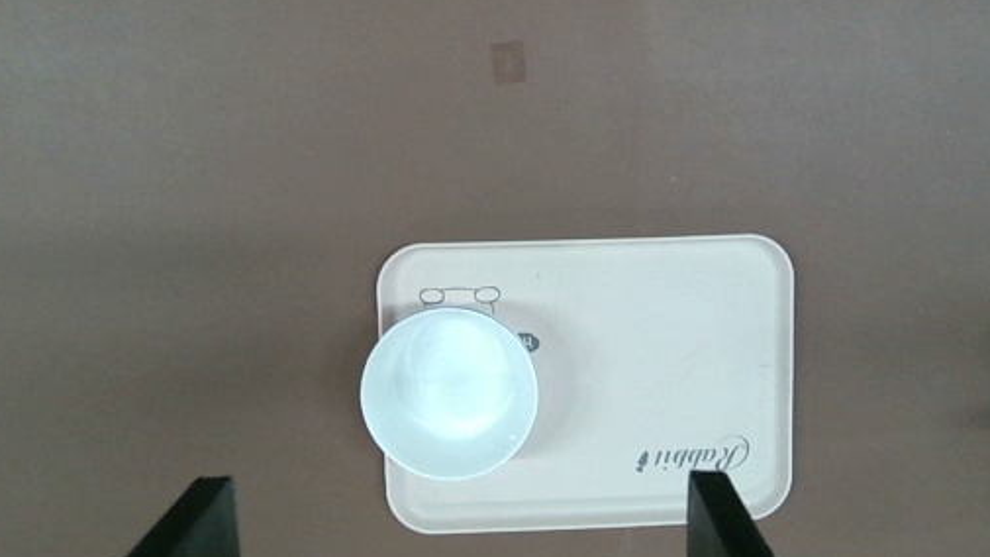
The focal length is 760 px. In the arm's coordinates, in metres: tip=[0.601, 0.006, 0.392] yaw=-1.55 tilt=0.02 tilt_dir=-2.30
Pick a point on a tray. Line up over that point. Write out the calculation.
Tray: pixel (665, 367)
Spot straight below the gripper: (494, 232)
Error right in the image ≈ 0.127 m
Error up in the image ≈ -0.105 m
Image right, in the arm's axes = (cos(yaw), sin(yaw)) = (cos(-1.55), sin(-1.55)) = (0.021, -1.000)
Image up, in the arm's axes = (-sin(yaw), cos(yaw)) = (1.000, 0.021)
Move = error right * image right + error up * image up = 0.127 * (0.021, -1.000) + (-0.105) * (1.000, 0.021) = (-0.102, -0.129) m
Goal = tip + move = (0.601, 0.006) + (-0.102, -0.129) = (0.499, -0.123) m
Length of the move = sqrt((-0.102)^2 + (-0.129)^2) = 0.164 m
Lined up to begin with (within 0.02 m)? 0.164 >= 0.02, so no
